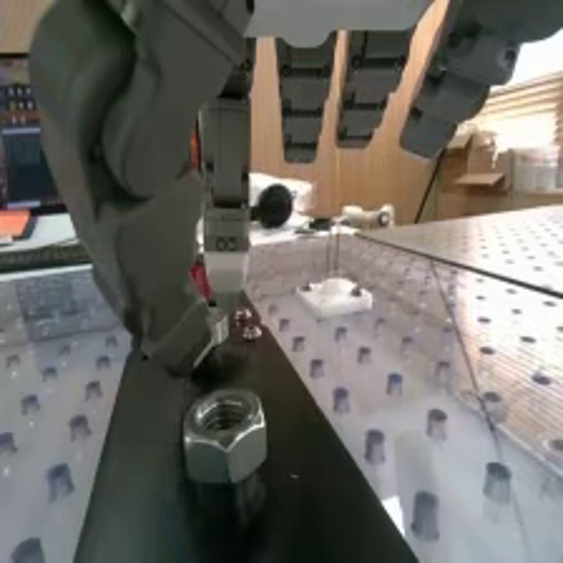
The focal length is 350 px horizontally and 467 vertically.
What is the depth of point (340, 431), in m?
0.117
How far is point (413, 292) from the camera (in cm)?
23.4
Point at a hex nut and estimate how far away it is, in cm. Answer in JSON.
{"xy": [229, 446], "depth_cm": 7.4}
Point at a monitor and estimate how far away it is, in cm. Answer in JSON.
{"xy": [26, 179], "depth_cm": 91.6}
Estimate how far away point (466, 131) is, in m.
2.887
